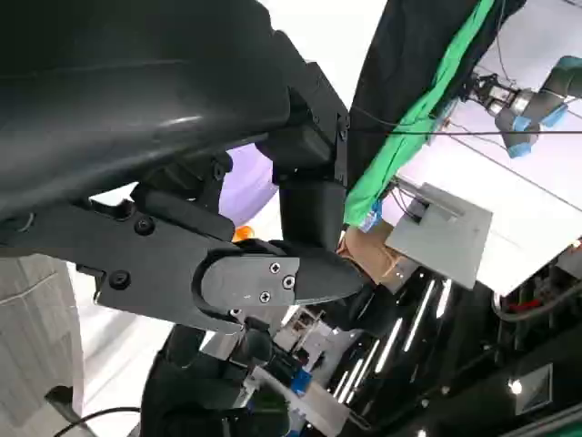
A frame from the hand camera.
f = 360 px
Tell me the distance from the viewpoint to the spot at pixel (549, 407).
8.4 ft

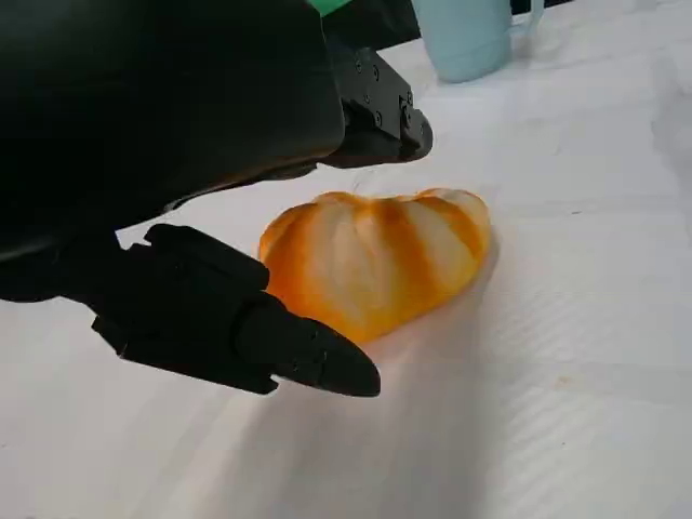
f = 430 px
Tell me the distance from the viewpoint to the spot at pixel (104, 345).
0.9 ft

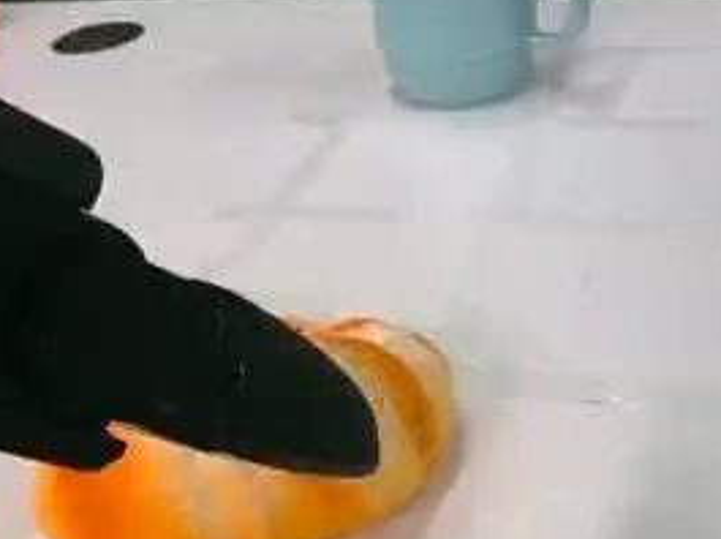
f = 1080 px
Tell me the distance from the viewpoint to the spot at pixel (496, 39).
1.6 ft

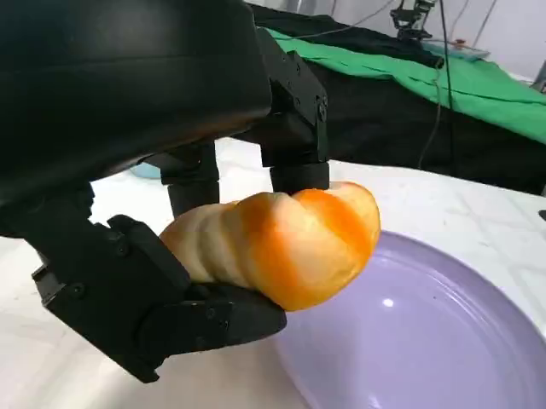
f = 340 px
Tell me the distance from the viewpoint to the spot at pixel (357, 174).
1.6 ft

